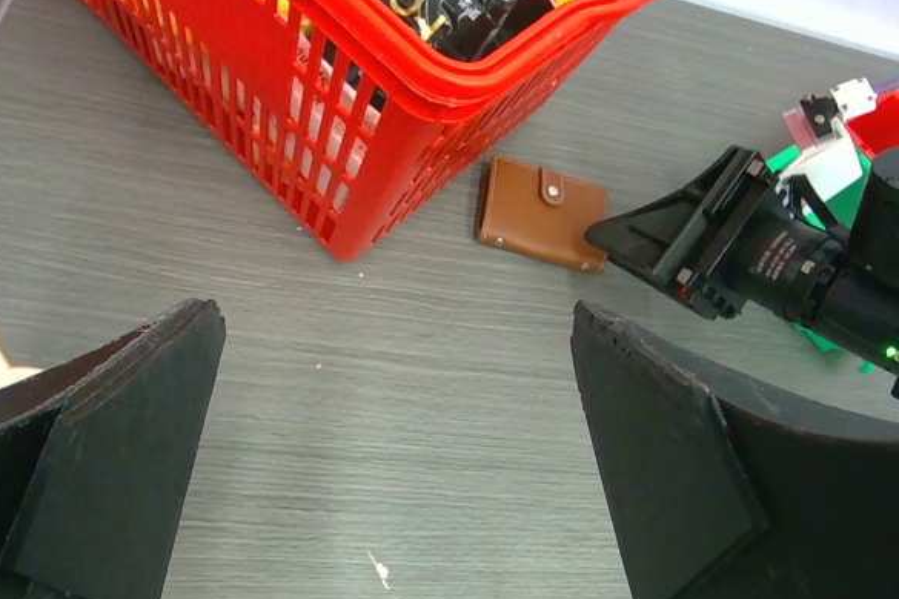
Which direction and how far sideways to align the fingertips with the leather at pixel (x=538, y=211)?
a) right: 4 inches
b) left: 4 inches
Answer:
a) right: 4 inches
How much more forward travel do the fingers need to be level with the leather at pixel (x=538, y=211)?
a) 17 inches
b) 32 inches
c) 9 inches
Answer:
c) 9 inches
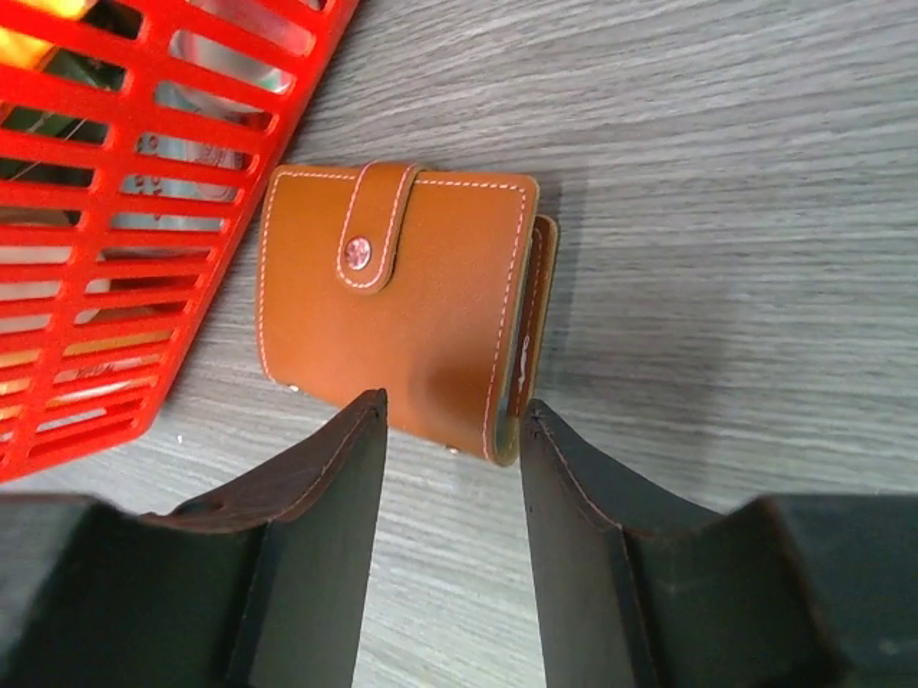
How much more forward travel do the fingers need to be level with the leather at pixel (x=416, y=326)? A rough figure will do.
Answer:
1 inch
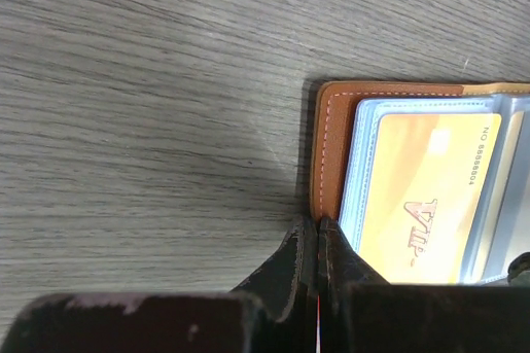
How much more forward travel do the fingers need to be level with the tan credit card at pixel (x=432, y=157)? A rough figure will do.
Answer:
1 inch
